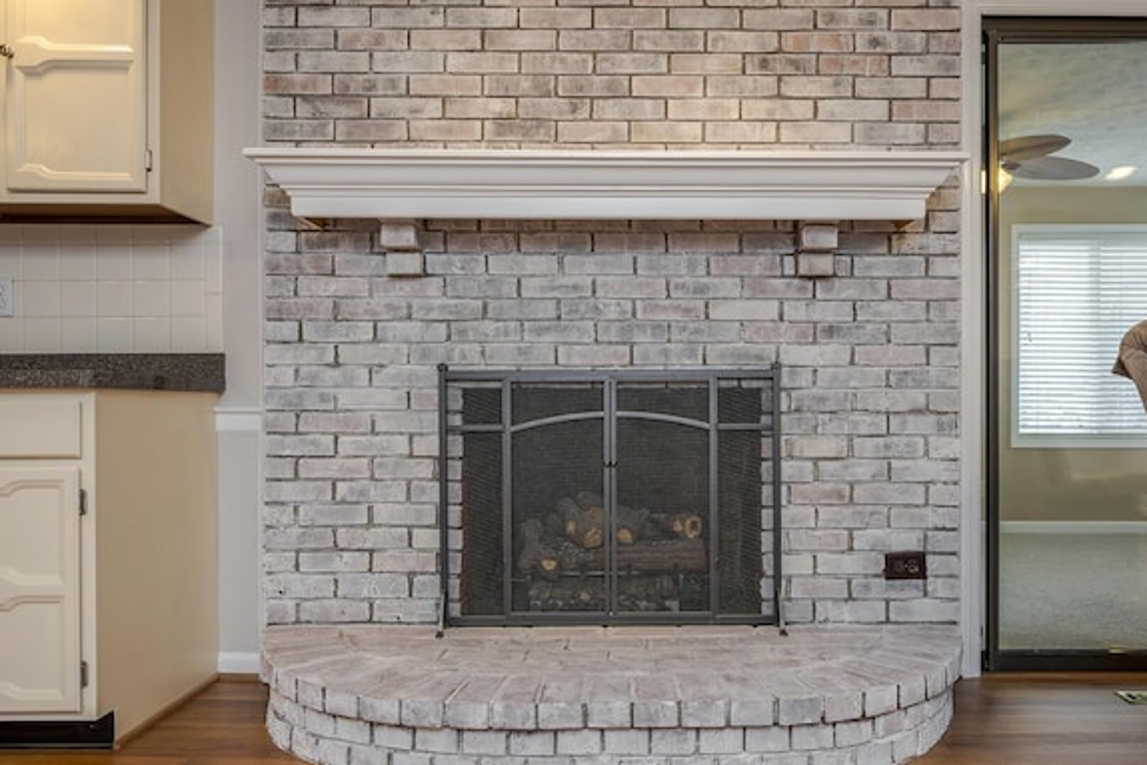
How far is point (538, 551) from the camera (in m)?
2.623
